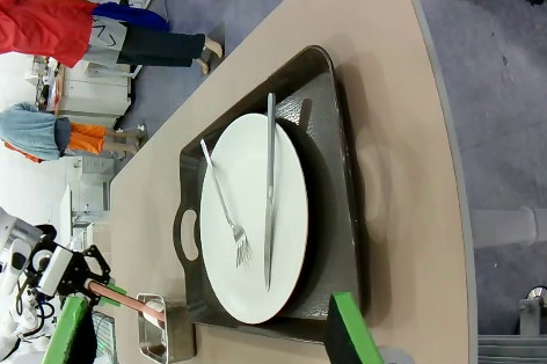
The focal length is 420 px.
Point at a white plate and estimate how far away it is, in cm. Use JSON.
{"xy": [293, 232], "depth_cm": 43.6}
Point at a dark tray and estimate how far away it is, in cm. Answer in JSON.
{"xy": [339, 140], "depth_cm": 40.0}
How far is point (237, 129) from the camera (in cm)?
54.6
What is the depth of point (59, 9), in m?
1.997
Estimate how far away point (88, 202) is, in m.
4.101
